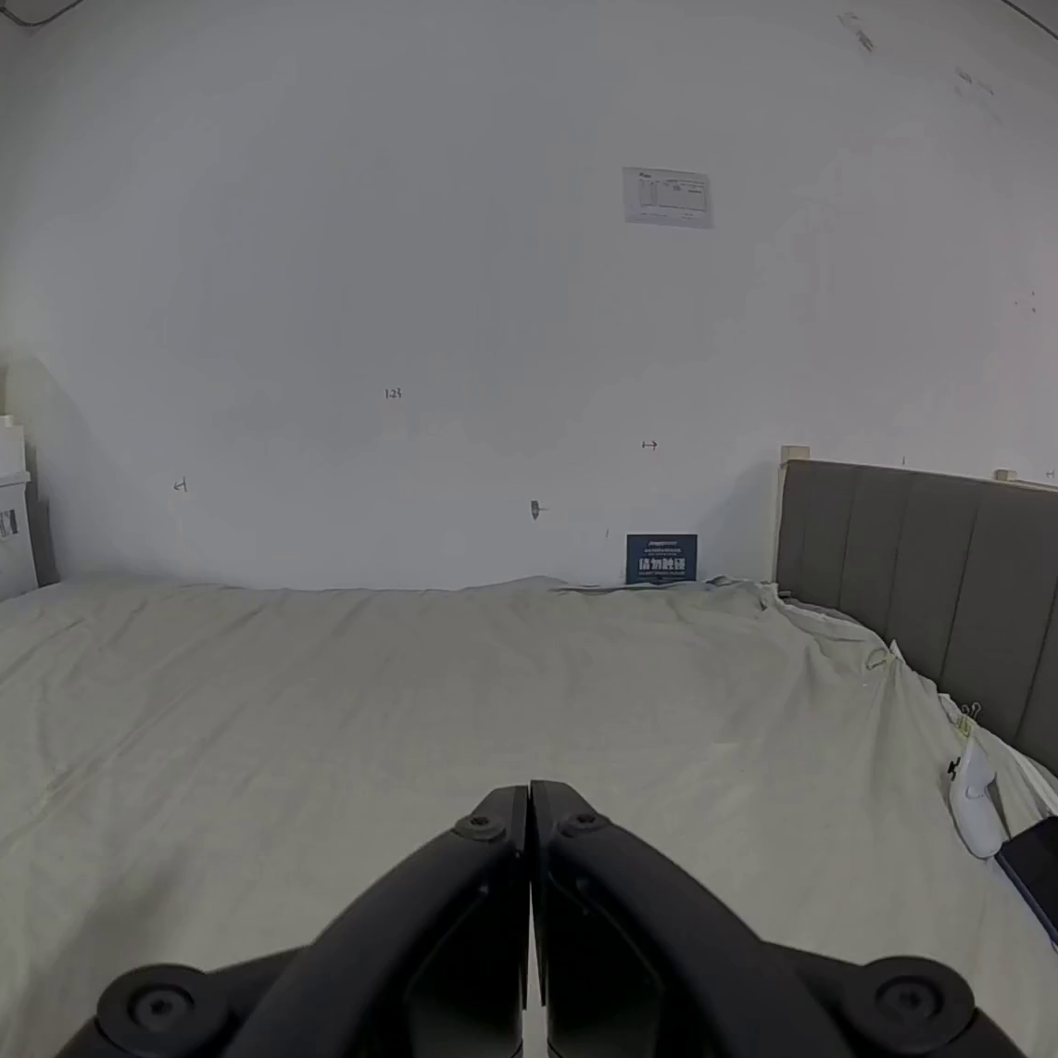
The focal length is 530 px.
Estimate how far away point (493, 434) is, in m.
1.206
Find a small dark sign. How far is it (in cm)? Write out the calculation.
Location: (652, 557)
Edge pixels: (626, 559), (696, 559)
Apparent size = 696 - 626 = 70 px
Real size ≈ 17.6 cm
Depth = focal length · real size / apparent size = 530 · 17.6 / 70 = 133.3 cm
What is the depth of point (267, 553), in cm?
126.2
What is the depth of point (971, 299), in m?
1.099
